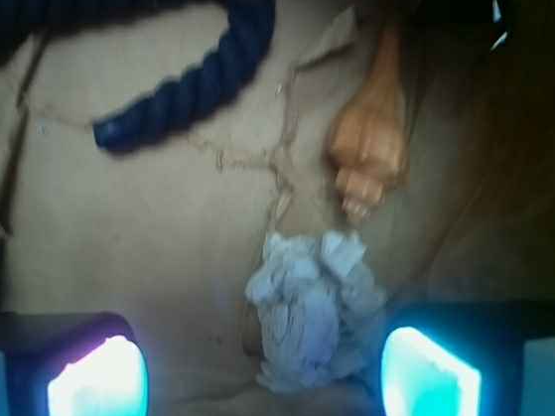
For the spot at pixel (292,110) versus the spot at pixel (314,320), the deeper object is the spot at pixel (292,110).
The camera sees the spot at pixel (372,154) at a depth of 10 cm.
The spot at pixel (463,39) is at a depth of 11 cm.
